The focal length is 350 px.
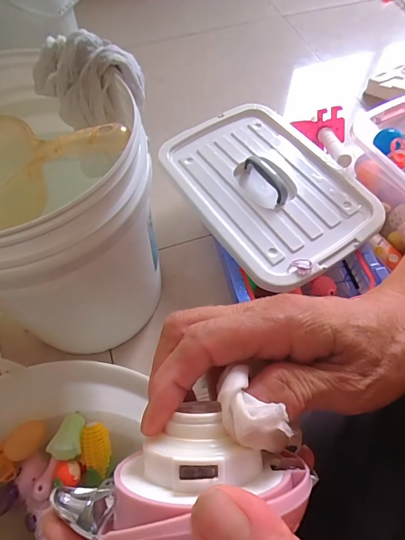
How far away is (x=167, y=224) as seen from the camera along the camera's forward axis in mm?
763

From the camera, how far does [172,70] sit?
3.321 ft

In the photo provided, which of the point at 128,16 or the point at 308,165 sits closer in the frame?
the point at 308,165

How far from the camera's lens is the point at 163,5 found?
1.08m

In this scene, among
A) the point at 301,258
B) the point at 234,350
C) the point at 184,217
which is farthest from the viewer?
the point at 184,217

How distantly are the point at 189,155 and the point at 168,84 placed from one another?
17.68 inches

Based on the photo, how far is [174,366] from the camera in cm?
15.0

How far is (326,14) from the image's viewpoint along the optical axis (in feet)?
3.67

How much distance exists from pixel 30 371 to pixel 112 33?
1140 millimetres

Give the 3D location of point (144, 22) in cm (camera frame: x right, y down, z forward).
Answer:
(-18.0, -76.7, 108.8)

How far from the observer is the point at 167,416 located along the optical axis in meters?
0.15

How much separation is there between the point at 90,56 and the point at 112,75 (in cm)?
3.0

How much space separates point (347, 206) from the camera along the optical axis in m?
0.64

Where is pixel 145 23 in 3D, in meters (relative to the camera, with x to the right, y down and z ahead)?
(-0.176, -0.767, 1.089)

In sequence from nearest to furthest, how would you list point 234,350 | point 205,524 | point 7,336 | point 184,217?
point 205,524, point 234,350, point 7,336, point 184,217

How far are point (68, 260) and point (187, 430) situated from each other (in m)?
0.26

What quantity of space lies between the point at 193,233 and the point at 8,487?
1.773 feet

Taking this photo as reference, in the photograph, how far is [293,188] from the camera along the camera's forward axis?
0.66m

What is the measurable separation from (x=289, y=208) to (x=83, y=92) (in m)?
0.39

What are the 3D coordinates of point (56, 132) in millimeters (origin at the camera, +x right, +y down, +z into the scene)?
(-216, -204, 519)

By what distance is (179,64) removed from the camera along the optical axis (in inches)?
40.11

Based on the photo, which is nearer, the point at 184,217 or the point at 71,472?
the point at 71,472

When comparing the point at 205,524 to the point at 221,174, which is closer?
the point at 205,524
